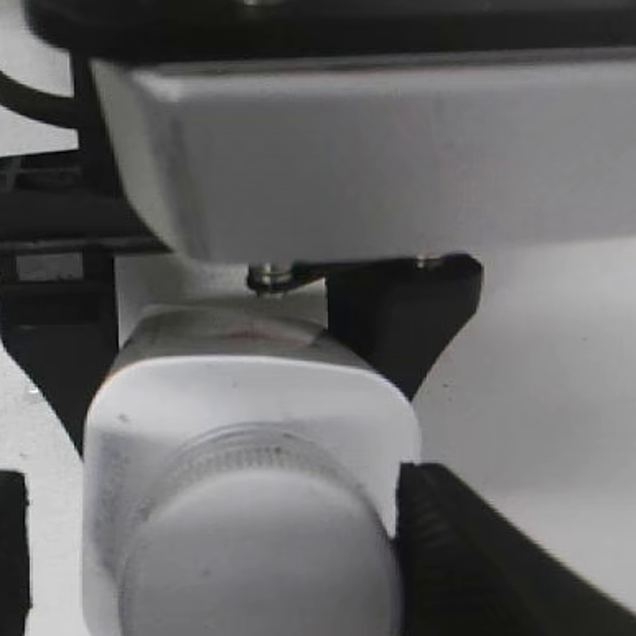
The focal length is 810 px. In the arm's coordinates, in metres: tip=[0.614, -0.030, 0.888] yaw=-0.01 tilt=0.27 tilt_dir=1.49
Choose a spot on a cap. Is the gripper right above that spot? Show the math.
Cap: at (257, 612)
Spot straight below the gripper: (214, 529)
Gap right in the picture ≈ 0.005 m
Gap up in the picture ≈ -0.005 m
Picture right, in the arm's axes = (cos(yaw), sin(yaw)) = (cos(-0.01), sin(-0.01)) = (1.000, -0.010)
Picture up, in the arm's axes = (-sin(yaw), cos(yaw)) = (0.010, 1.000)
Move = gap right · picture right + gap up · picture up = 0.005 · (1.000, -0.010) + (-0.005) · (0.010, 1.000) = (0.005, -0.005) m
New position = tip + move = (0.614, -0.030) + (0.005, -0.005) = (0.619, -0.035) m
Length of the move = √(0.005² + (-0.005)²) = 0.007 m
Lined up (within 0.02 m)? 0.007 < 0.02, so yes
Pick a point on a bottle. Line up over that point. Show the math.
Bottle: at (251, 407)
Spot straight below the gripper: (214, 529)
Gap right in the picture ≈ 0.007 m
Gap up in the picture ≈ 0.017 m
Picture right, in the arm's axes = (cos(yaw), sin(yaw)) = (cos(-0.01), sin(-0.01)) = (1.000, -0.010)
Picture up, in the arm's axes = (-sin(yaw), cos(yaw)) = (0.010, 1.000)
Move = gap right · picture right + gap up · picture up = 0.007 · (1.000, -0.010) + 0.017 · (0.010, 1.000) = (0.007, 0.017) m
New position = tip + move = (0.614, -0.030) + (0.007, 0.017) = (0.621, -0.013) m
Length of the move = √(0.007² + 0.017²) = 0.018 m
Already lined up (within 0.02 m)? 0.018 < 0.02, so yes
